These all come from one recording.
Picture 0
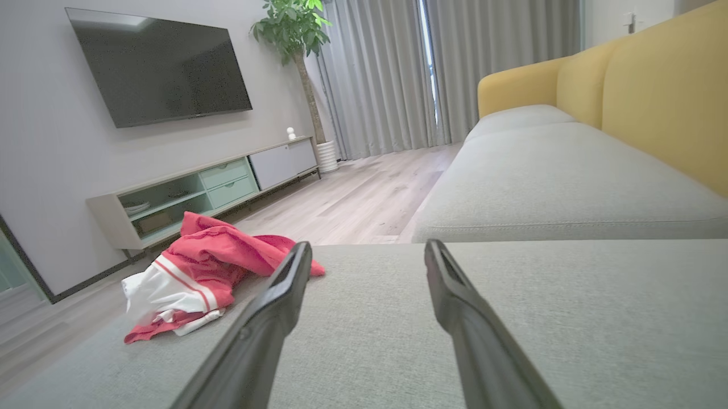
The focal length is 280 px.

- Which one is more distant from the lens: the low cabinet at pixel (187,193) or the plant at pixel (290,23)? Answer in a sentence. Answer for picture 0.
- Of the pair the low cabinet at pixel (187,193) and the plant at pixel (290,23), the one farther out is the plant.
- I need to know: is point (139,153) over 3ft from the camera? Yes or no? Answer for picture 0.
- Yes.
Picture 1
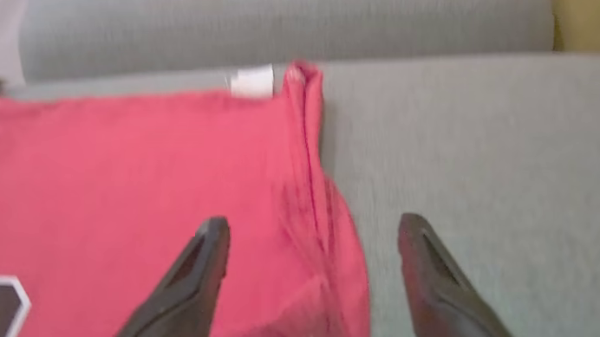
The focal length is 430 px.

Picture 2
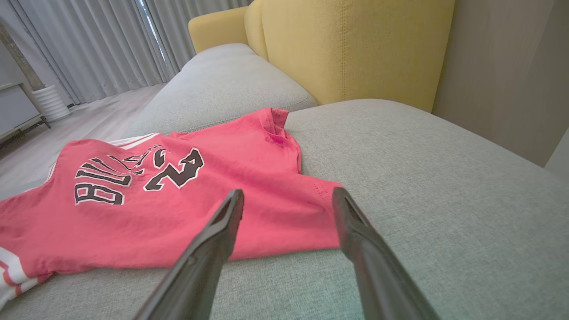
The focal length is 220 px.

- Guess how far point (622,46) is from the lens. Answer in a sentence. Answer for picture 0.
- The distance from the camera to point (622,46) is 3.3ft.
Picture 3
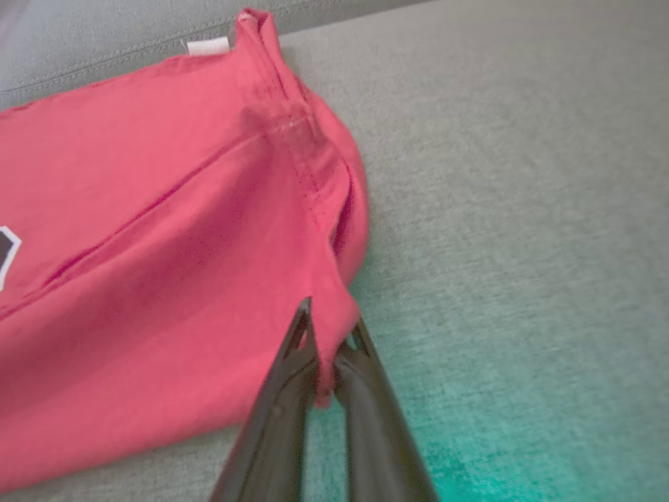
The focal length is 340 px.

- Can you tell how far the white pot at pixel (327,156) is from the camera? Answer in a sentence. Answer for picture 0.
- The camera's distance to the white pot at pixel (327,156) comes out to 11.1ft.
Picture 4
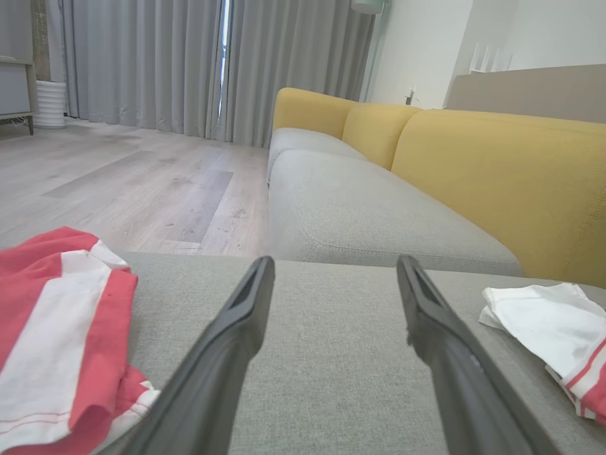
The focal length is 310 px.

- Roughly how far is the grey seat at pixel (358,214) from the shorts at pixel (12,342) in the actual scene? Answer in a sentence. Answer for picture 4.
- The segment joining the grey seat at pixel (358,214) and the shorts at pixel (12,342) has a length of 2.0ft.
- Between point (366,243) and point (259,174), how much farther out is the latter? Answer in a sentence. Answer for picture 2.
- The distance from the camera to point (259,174) exceeds that to point (366,243) by 0.5ft.
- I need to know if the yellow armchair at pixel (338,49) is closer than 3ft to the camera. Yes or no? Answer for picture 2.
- Yes.
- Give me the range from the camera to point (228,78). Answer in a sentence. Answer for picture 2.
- Point (228,78) appears at a camera distance of 2.5ft.
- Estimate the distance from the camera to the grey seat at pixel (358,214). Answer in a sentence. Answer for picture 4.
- Along the camera's viewing axis, the grey seat at pixel (358,214) is 2.3ft out.
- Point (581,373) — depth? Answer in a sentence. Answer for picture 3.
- Point (581,373) sits 0.3ft from the camera.
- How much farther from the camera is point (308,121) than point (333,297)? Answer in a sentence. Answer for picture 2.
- Depth-wise, point (308,121) exceeds point (333,297) by 0.7ft.
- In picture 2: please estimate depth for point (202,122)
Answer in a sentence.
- The image puts point (202,122) at a depth of 1.8ft.
